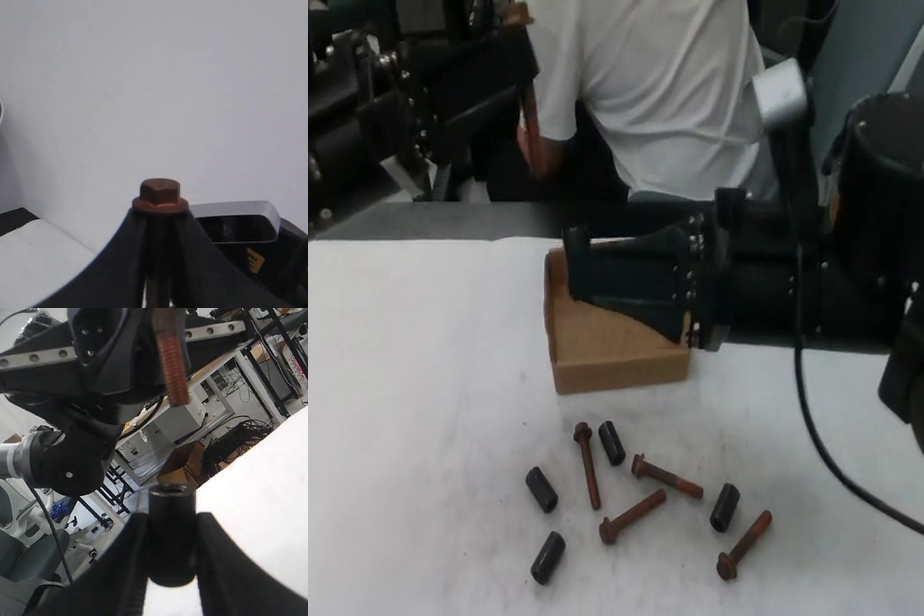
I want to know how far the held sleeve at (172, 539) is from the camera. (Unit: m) 0.11 meters
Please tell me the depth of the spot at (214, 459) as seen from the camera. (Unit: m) 2.03 meters
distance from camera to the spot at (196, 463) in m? 2.12 meters
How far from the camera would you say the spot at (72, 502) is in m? 2.65 meters
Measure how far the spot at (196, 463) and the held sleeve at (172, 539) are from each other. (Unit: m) 2.03 meters
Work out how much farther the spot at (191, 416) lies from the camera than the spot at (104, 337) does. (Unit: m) 2.89 meters
